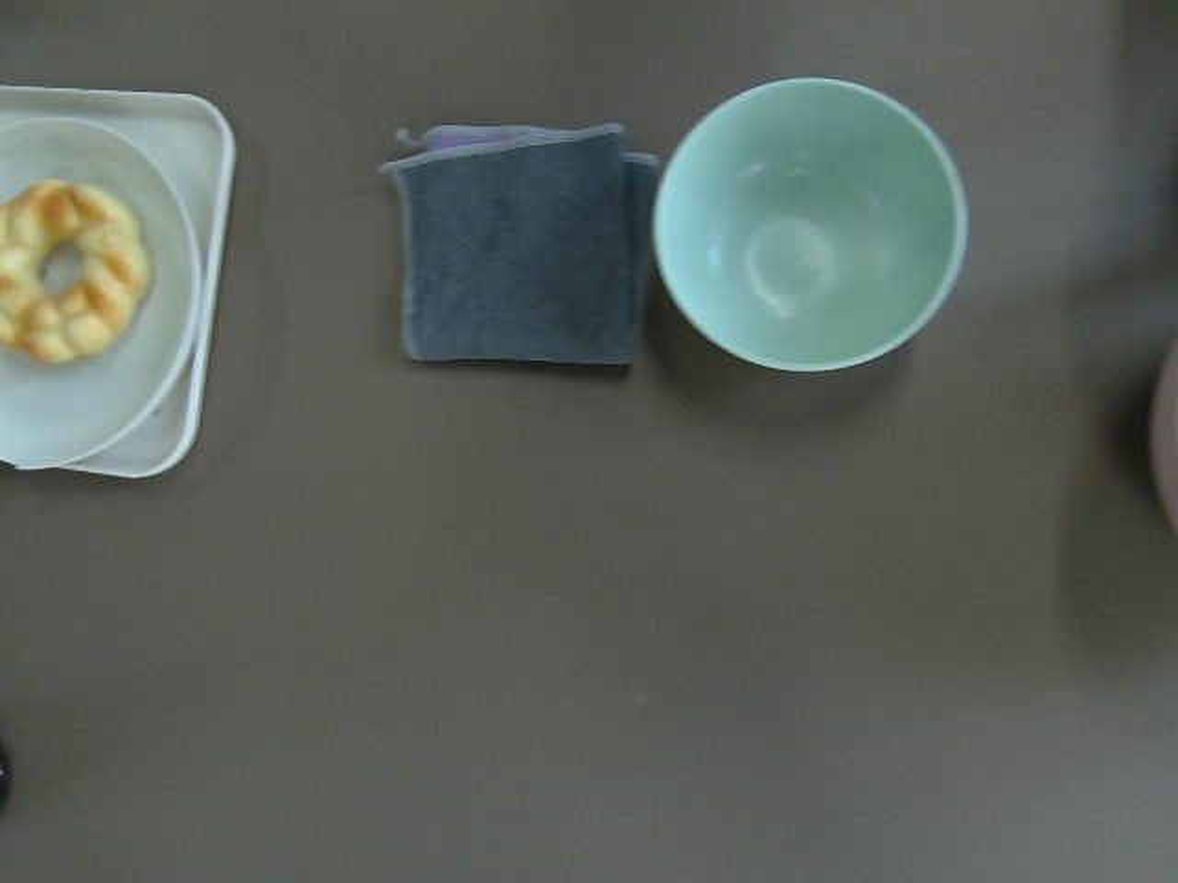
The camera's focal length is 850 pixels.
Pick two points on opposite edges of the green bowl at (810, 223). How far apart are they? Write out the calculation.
Real size ≈ 13.9 cm
Edges: (654, 225), (967, 225)
Size in pixels = 967 − 654 = 313 px
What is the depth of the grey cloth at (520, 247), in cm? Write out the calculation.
Real size ≈ 12.7 cm
Edges: (520, 126), (520, 361)
Size in pixels = 361 − 126 = 235 px
Depth = focal length × real size ÷ size in pixels = 850 × 12.7 ÷ 235 = 45.9 cm
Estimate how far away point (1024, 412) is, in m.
0.410
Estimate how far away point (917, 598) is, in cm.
40.9
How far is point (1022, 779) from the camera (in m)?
0.395
